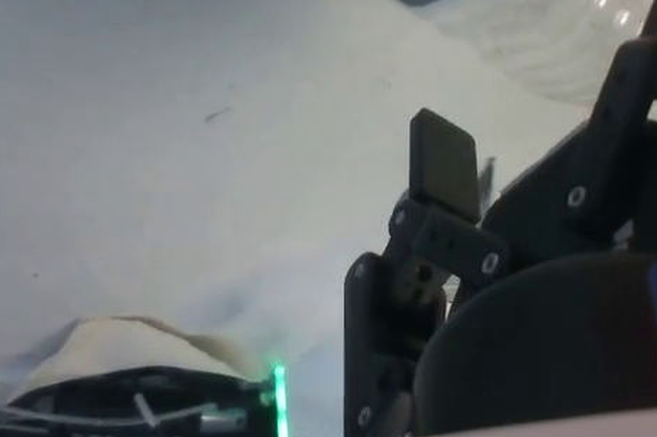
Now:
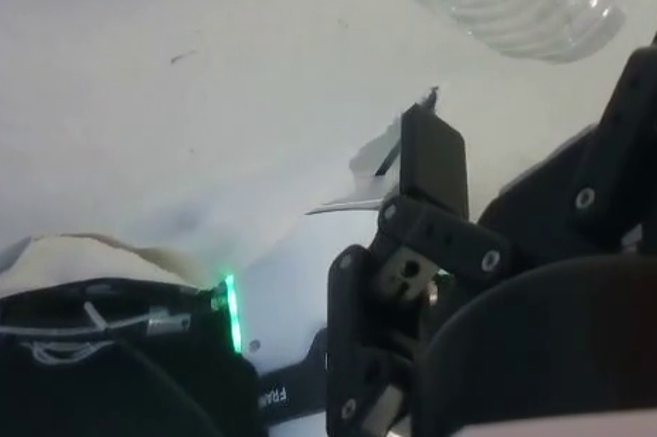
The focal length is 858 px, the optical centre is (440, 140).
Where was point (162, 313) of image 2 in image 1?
[210, 407]
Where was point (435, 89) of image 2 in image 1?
[492, 160]
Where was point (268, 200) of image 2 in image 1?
[318, 283]
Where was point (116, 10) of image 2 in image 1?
[141, 59]
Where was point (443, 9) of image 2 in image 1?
[467, 37]
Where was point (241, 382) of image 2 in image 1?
out of view
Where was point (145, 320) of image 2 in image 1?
[194, 414]
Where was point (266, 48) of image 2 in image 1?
[303, 107]
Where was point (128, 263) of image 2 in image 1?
[177, 351]
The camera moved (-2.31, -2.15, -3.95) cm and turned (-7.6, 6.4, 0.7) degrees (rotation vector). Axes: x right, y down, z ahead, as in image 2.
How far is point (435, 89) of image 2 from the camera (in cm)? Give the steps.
Match in image 1: (492, 160)
Lens distortion: small
Corrected for the turn = (492, 160) rotated by (7.6, -6.4, -0.7) degrees = (395, 46)
Parallax in y = 46 − 89 = -43 px
Pixels from centre = 46 − 140 = -94 px
Depth = (focal length × move down − pixels from centre × move ahead) / parallax = (858 × (-2.15) − (-94) × (-3.95)) / (-43) = (-1844.7 − 371.3) / (-43) = -2216 / (-43) = 51.5 cm
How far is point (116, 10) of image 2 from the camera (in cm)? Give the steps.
Match in image 1: (141, 59)
Lens distortion: small
Corrected for the turn = (141, 59) rotated by (7.6, -6.4, -0.7) degrees = (19, -60)
Parallax in x = 19 − 116 = -97 px
Pixels from centre = 19 − 440 = -421 px
Depth = (focal length × move right − pixels from centre × move ahead) / parallax = (858 × (-2.31) − (-421) × (-3.95)) / (-97) = (-1981.98 − 1662.95) / (-97) = -3644.93 / (-97) = 37.6 cm
